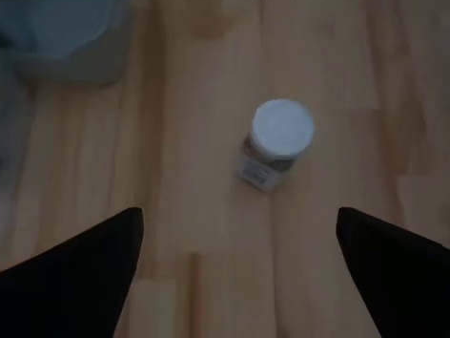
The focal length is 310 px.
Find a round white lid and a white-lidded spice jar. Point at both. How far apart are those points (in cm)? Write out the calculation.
Round white lid: pixel (282, 122), depth ≈ 22.5 cm
White-lidded spice jar: pixel (277, 140), depth ≈ 22.1 cm
Difference in the image plane ≈ 1.4 cm
Depth difference = 22.5 - 22.1 = 0.4 cm
Straight-line distance = √(difference in the image plane² + depth difference²) = √(1.4² + 0.4²) = 1.5 cm
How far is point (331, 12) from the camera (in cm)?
39.0
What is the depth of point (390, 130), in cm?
34.6
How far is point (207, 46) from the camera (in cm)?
36.9
